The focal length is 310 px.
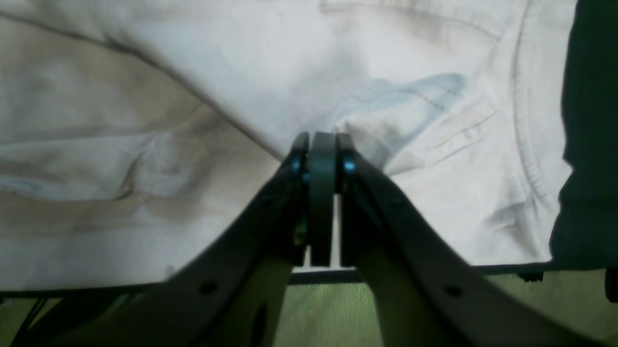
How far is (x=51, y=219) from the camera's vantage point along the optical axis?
0.650ft

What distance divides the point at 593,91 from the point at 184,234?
0.28 m

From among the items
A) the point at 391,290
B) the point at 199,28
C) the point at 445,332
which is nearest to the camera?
the point at 445,332

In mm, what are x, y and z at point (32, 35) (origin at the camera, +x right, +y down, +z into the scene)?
(-148, -74, 174)

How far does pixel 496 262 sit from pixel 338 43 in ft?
0.62

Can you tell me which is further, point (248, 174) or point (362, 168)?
point (248, 174)

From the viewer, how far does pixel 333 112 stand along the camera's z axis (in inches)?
7.11

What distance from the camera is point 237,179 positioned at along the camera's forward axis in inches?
7.57

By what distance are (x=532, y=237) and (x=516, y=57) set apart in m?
0.13

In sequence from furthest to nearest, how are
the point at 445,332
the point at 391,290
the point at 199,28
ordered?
the point at 199,28
the point at 391,290
the point at 445,332

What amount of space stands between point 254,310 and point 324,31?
0.503 feet

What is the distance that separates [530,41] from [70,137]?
279 mm

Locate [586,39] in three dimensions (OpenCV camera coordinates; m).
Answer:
(0.175, -0.085, 0.182)

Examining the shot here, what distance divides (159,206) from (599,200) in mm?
304

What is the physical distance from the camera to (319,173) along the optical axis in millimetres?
91

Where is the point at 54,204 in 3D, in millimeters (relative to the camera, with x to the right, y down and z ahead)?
(-155, 19, 196)

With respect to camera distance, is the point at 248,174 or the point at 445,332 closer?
the point at 445,332

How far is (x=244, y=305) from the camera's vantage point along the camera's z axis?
0.06m

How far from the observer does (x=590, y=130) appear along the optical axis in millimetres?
196

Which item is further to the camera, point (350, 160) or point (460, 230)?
point (460, 230)

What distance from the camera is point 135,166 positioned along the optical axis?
184 millimetres

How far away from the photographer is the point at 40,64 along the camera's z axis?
17.6 cm

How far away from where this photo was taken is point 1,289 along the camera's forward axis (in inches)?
8.26
